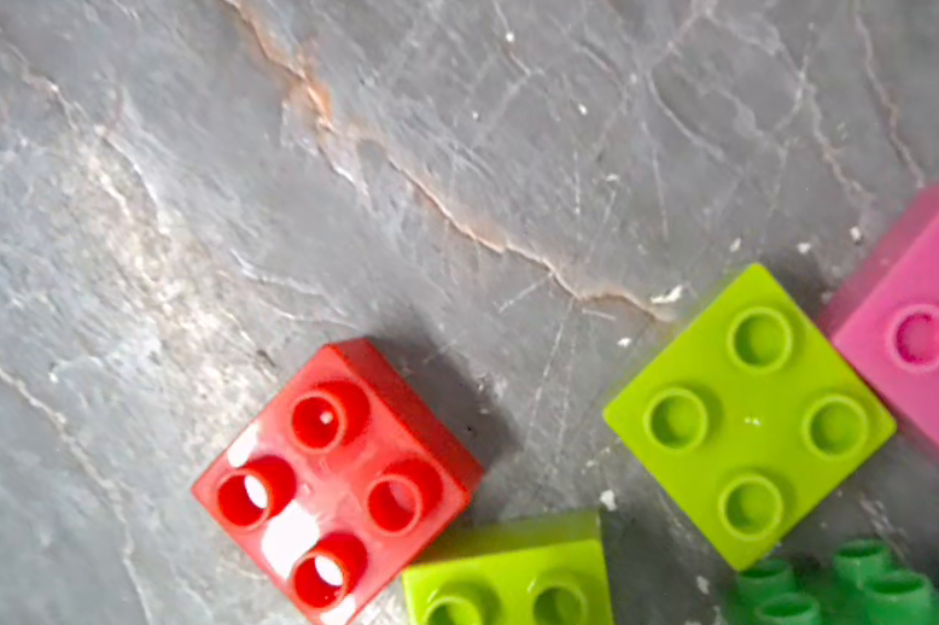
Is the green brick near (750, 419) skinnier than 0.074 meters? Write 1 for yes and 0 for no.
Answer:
1
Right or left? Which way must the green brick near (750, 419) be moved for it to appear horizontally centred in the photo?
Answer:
left
